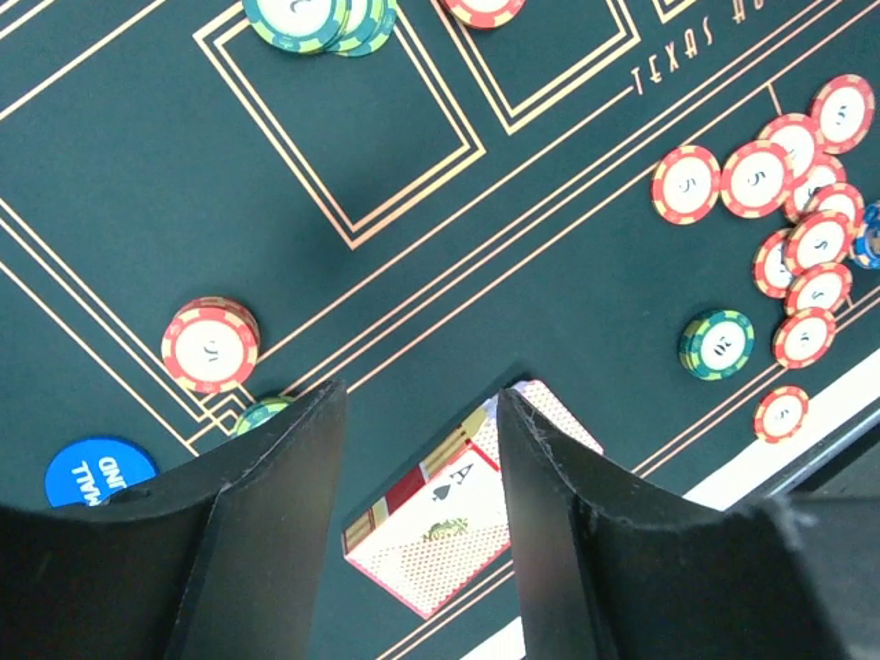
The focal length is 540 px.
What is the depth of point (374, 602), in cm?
31.4
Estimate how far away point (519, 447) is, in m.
0.110
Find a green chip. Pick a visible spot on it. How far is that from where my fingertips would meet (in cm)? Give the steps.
Where the fingertips would meet: pixel (419, 398), depth ≈ 14.9 cm
Green chip: pixel (297, 26), depth ≈ 21.0 cm
Forward = object depth - fingertip depth = 21.0 - 14.9 = 6.1 cm
Right of the fingertips ≈ -5.0 cm
Down from the fingertips ≈ -13.8 cm
Total distance = √(forward² + right² + down²) = √(6.1² + (-5.0)² + (-13.8)²) = 15.9 cm
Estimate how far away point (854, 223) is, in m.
0.303
